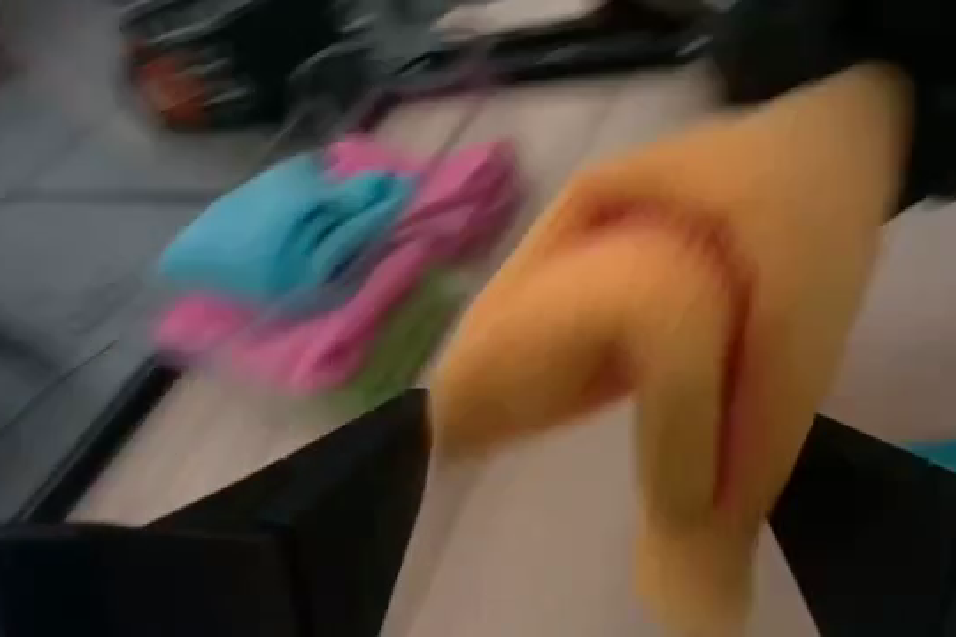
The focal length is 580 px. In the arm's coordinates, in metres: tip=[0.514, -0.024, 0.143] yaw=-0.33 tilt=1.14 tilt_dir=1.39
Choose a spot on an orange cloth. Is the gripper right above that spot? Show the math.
Orange cloth: pixel (671, 294)
Going straight down, the gripper lands at: (702, 634)
Gap right in the picture ≈ 0.018 m (measured in the arm's xy plane; from this camera angle, the point appears left of the landing spot)
Gap up in the picture ≈ -0.007 m (measured in the arm's xy plane; from this camera angle, the point appears above the landing spot)
Picture right, in the arm's axes = (cos(yaw), sin(yaw)) = (cos(-0.33), sin(-0.33)) = (0.946, -0.324)
Picture up, in the arm's axes = (-sin(yaw), cos(yaw)) = (0.324, 0.946)
Move = gap right · picture right + gap up · picture up = 0.018 · (0.946, -0.324) + (-0.007) · (0.324, 0.946) = (0.015, -0.012) m
Goal = tip + move = (0.514, -0.024) + (0.015, -0.012) = (0.529, -0.036) m
Length of the move = √(0.015² + (-0.012)²) = 0.019 m
Lined up (within 0.02 m)? 0.019 < 0.02, so yes
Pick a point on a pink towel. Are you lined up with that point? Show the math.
Pink towel: pixel (305, 354)
Going straight down, the gripper lands at: (702, 634)
Gap right in the picture ≈ -0.165 m
Gap up in the picture ≈ 0.125 m
Picture right, in the arm's axes = (cos(yaw), sin(yaw)) = (cos(-0.33), sin(-0.33)) = (0.946, -0.324)
Picture up, in the arm's axes = (-sin(yaw), cos(yaw)) = (0.324, 0.946)
Move = gap right · picture right + gap up · picture up = -0.165 · (0.946, -0.324) + 0.125 · (0.324, 0.946) = (-0.116, 0.172) m
Goal = tip + move = (0.514, -0.024) + (-0.116, 0.172) = (0.398, 0.148) m
Length of the move = √((-0.116)² + 0.172²) = 0.207 m
Lined up (within 0.02 m)? 0.207 ≥ 0.02, so no
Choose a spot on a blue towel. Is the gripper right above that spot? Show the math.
Blue towel: pixel (289, 227)
Going straight down, the gripper lands at: (702, 634)
Gap right in the picture ≈ -0.158 m
Gap up in the picture ≈ 0.172 m
Picture right, in the arm's axes = (cos(yaw), sin(yaw)) = (cos(-0.33), sin(-0.33)) = (0.946, -0.324)
Picture up, in the arm's axes = (-sin(yaw), cos(yaw)) = (0.324, 0.946)
Move = gap right · picture right + gap up · picture up = -0.158 · (0.946, -0.324) + 0.172 · (0.324, 0.946) = (-0.094, 0.214) m
Goal = tip + move = (0.514, -0.024) + (-0.094, 0.214) = (0.420, 0.190) m
Length of the move = √((-0.094)² + 0.214²) = 0.234 m
Lined up (within 0.02 m)? 0.234 ≥ 0.02, so no
